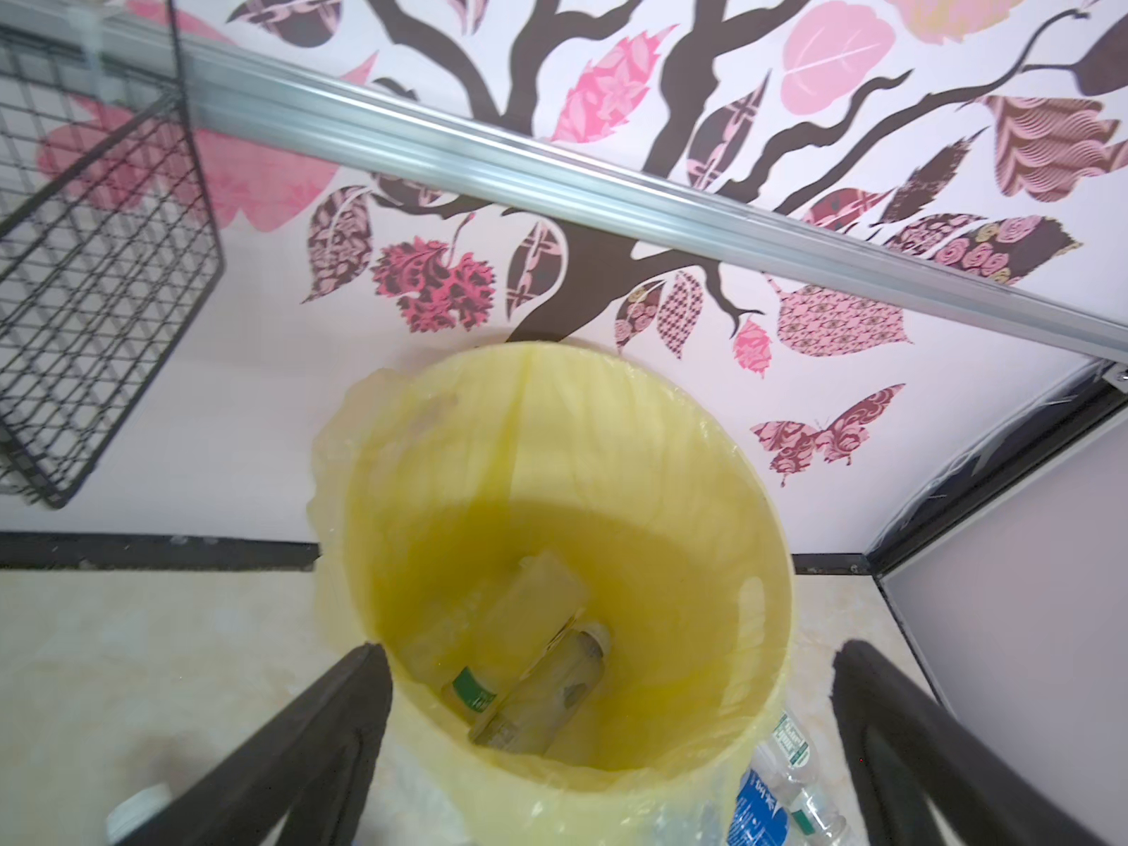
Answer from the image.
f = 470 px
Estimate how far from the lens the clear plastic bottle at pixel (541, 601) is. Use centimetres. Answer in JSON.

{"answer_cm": 47}

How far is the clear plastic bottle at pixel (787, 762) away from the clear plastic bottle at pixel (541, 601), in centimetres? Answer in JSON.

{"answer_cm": 27}

